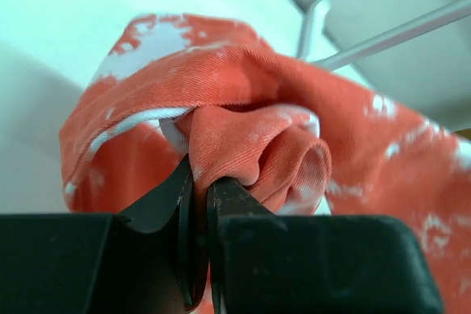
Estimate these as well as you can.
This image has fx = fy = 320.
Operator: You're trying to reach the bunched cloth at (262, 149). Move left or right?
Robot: right
